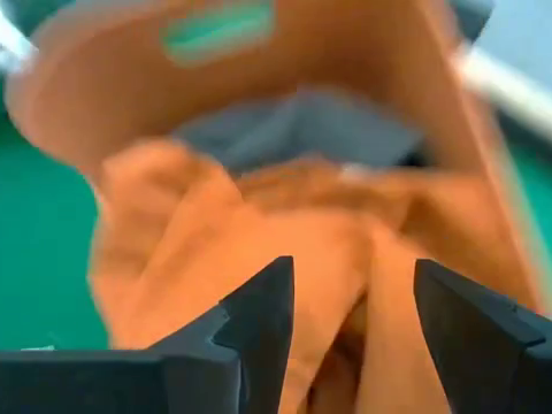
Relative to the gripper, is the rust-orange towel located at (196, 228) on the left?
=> yes
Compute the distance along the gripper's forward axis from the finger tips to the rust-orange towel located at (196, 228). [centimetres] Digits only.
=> 5.5
